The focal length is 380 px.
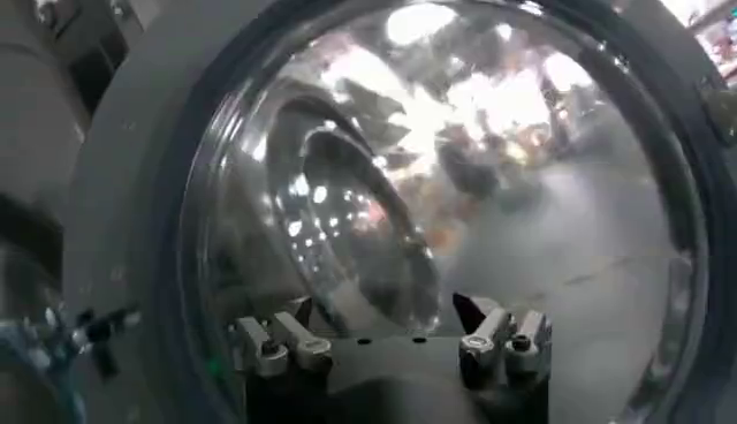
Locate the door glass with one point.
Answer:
(462, 173)

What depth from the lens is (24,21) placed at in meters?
0.33
